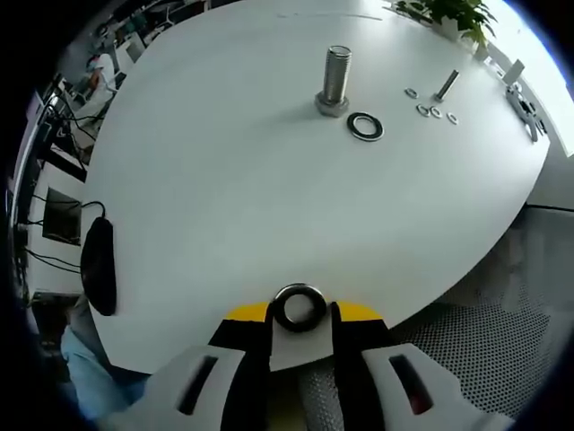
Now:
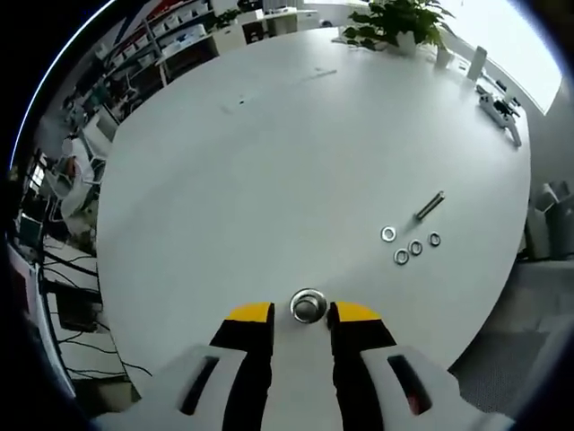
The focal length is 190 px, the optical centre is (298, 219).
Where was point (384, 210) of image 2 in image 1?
[408, 82]
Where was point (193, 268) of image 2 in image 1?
[216, 82]
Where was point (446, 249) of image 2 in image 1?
[464, 132]
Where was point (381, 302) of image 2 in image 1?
[406, 131]
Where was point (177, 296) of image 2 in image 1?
[185, 104]
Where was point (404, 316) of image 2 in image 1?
[431, 157]
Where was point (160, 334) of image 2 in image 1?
[143, 147]
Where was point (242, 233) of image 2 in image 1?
[278, 62]
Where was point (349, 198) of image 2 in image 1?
[378, 66]
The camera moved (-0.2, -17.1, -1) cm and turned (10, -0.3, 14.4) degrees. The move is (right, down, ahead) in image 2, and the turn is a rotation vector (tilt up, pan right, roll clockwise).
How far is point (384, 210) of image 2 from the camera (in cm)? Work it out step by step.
In image 1: (408, 82)
Lens distortion: too large to triangulate
Depth ≈ 21.2 cm
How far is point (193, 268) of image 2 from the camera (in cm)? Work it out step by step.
In image 1: (216, 82)
Lens distortion: too large to triangulate
Depth ≈ 21.0 cm
